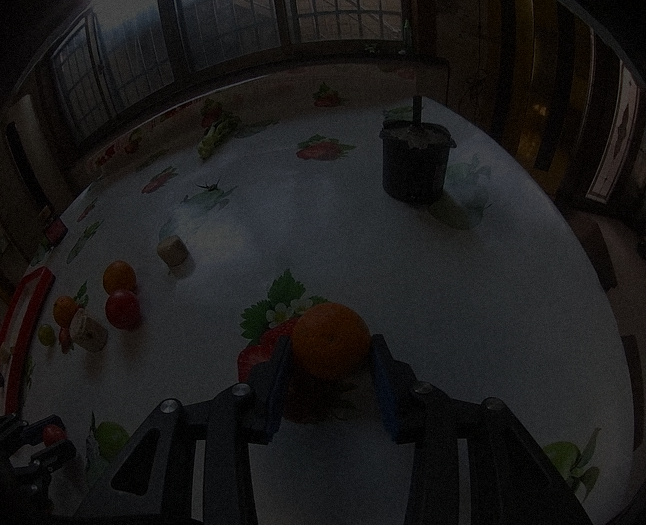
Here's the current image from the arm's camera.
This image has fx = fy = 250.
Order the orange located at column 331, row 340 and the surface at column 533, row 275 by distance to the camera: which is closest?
the orange located at column 331, row 340
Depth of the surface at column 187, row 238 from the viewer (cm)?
20.6 centimetres
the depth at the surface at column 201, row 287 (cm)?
16.8 centimetres
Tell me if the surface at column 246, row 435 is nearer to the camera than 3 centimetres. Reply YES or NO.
NO
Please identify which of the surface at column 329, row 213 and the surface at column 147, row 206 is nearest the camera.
the surface at column 329, row 213
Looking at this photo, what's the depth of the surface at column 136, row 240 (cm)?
21.9 centimetres
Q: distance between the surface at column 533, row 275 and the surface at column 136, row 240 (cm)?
37.7 centimetres
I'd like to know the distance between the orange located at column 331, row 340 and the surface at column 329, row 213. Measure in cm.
12.7 centimetres
